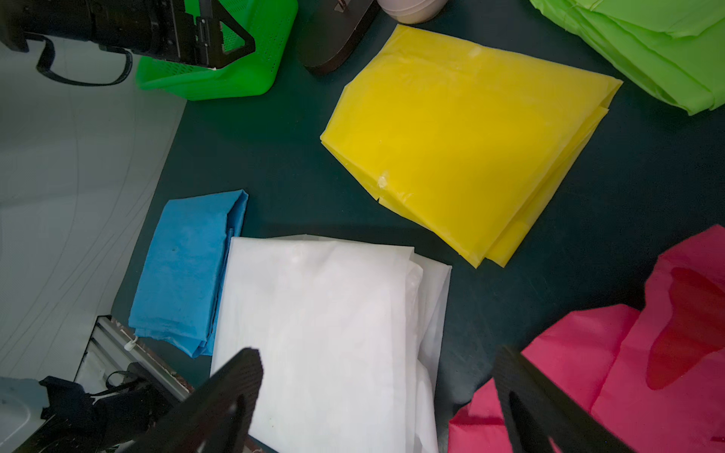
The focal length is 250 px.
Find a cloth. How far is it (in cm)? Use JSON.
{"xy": [461, 126], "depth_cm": 26.6}
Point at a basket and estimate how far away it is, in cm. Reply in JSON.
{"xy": [265, 17], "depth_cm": 42.8}
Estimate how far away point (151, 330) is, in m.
0.435
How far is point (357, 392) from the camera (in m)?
0.225
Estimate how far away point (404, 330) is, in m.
0.219
